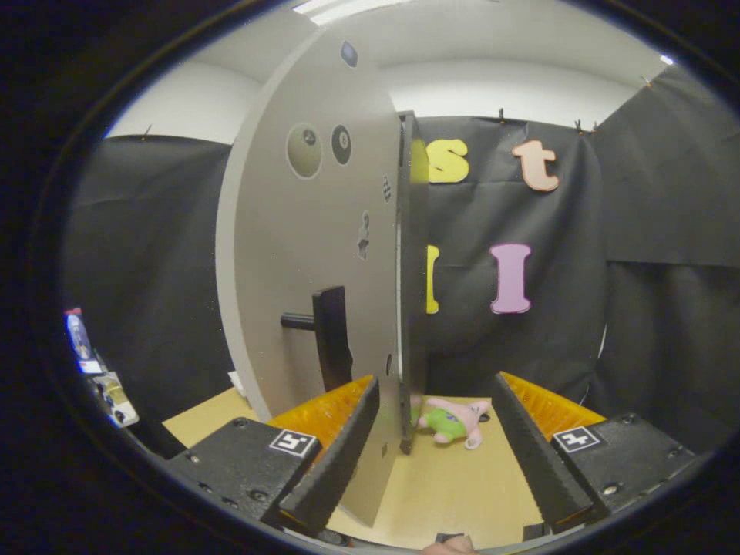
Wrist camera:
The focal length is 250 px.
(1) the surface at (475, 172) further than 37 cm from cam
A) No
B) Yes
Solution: B) Yes
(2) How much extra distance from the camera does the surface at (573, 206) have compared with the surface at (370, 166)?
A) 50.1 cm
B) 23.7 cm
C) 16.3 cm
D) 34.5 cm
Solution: D) 34.5 cm
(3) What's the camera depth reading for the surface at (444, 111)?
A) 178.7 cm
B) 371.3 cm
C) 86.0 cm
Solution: C) 86.0 cm
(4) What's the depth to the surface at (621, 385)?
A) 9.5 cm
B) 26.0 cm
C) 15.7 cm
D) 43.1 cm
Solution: D) 43.1 cm
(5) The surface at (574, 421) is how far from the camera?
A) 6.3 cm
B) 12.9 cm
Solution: A) 6.3 cm
